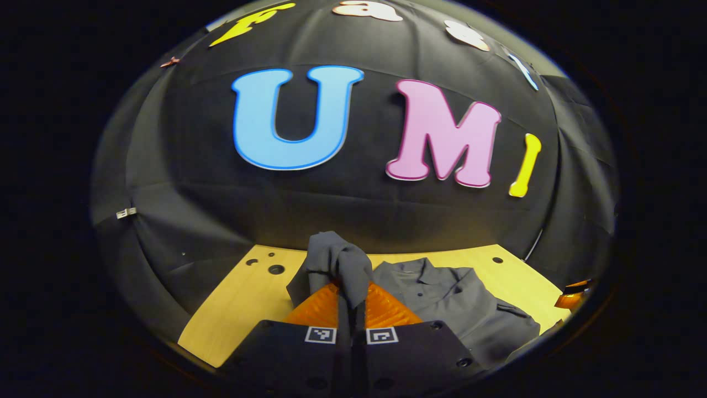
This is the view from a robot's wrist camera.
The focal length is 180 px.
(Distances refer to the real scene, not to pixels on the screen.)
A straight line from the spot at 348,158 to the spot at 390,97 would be 210mm long.
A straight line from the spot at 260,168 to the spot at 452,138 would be 523mm long.
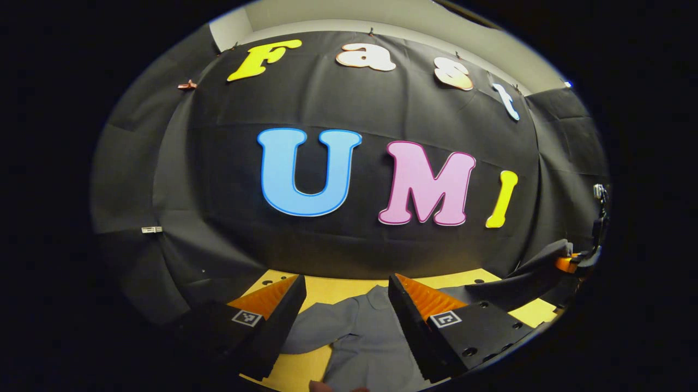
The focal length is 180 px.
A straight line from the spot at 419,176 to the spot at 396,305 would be 514mm long.
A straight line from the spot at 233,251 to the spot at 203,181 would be 359mm long.
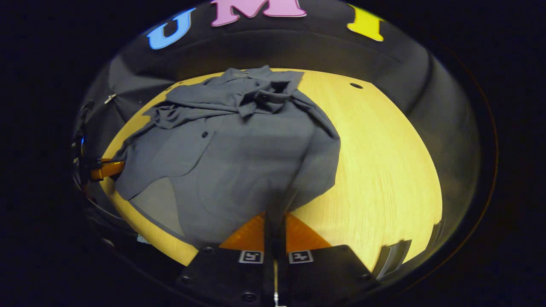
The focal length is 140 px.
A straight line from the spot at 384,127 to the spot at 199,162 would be 372mm long.
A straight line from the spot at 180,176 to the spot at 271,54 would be 596mm long.
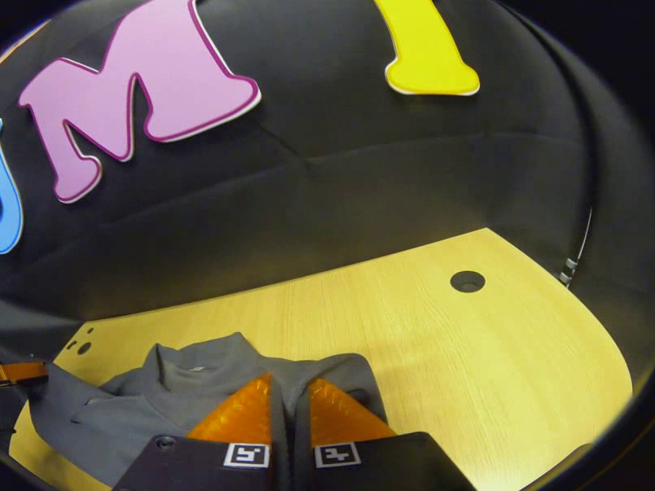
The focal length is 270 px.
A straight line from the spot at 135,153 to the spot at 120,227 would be 144mm long.
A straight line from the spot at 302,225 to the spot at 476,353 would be 306mm long.
